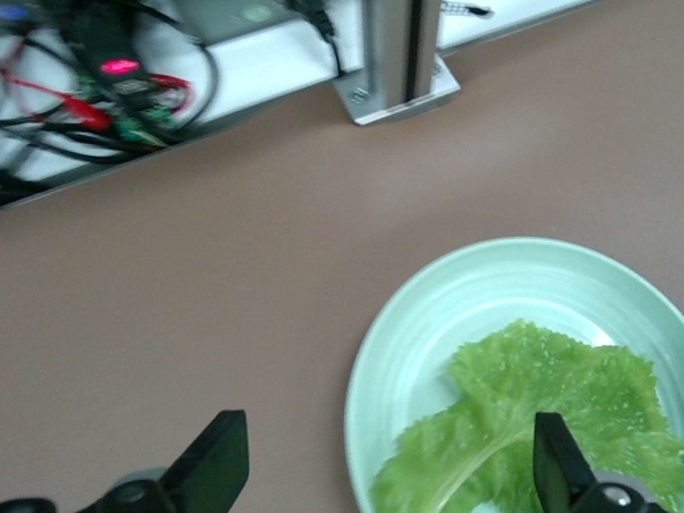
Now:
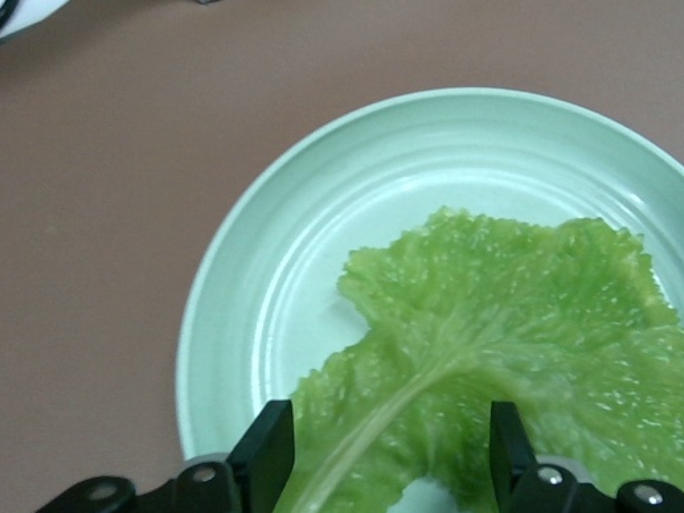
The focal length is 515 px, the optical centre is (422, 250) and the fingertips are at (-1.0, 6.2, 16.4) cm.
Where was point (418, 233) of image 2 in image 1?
[500, 335]
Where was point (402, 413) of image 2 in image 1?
[485, 462]
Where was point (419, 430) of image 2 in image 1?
[490, 473]
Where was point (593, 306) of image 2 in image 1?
[612, 405]
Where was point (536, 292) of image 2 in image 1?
[577, 394]
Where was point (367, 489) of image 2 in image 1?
[451, 505]
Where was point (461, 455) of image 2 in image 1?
[513, 493]
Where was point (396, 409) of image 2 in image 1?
[483, 460]
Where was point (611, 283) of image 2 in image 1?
[626, 391]
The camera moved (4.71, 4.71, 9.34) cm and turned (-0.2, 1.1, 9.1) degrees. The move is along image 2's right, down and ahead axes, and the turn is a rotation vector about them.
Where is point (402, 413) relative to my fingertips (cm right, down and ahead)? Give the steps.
Match in image 1: (485, 462)
Lens distortion: small
Without the rotation = (485, 462) rotated by (0.2, -1.1, -9.1) degrees = (507, 448)
Parallax in x = 507 - 402 = 105 px
Pixels from centre = 507 - 422 = 85 px
Depth = (focal length · move right - pixels from centre · move ahead) / parallax = (515 · 4.71 - 85 · 9.34) / 105 = (2425.65 - 793.9) / 105 = 1631.75 / 105 = 15.5 cm
Right of the camera = (x - centre x) · depth / focal length = (402 - 422) · 15.5 / 515 = -0.6 cm
Down from the camera = (y - centre y) · depth / focal length = (413 - 250) · 15.5 / 515 = 4.9 cm
Offset = (right, down, depth) - fingertips = (-0.6, 4.9, 15.5) - (-1.0, 6.2, 16.4) = (0.4, -1.3, -0.9) cm
Between the fingers? maybe
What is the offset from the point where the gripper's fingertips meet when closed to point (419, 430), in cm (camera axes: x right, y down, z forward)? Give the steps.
Match in image 1: (490, 473)
Lens distortion: small
Without the rotation = (490, 473) rotated by (0.2, -1.1, -9.1) degrees = (514, 458)
Parallax in x = 514 - 419 = 95 px
Pixels from centre = 514 - 422 = 92 px
Depth = (focal length · move right - pixels from centre · move ahead) / parallax = (515 · 4.71 - 92 · 9.34) / 95 = (2425.65 - 859.28) / 95 = 1566.37 / 95 = 16.5 cm
Right of the camera = (x - centre x) · depth / focal length = (419 - 422) · 16.5 / 515 = -0.1 cm
Down from the camera = (y - centre y) · depth / focal length = (430 - 250) · 16.5 / 515 = 5.8 cm
Offset = (right, down, depth) - fingertips = (-0.1, 5.8, 16.5) - (-1.0, 6.2, 16.4) = (0.9, -0.4, 0.1) cm
Between the fingers? yes
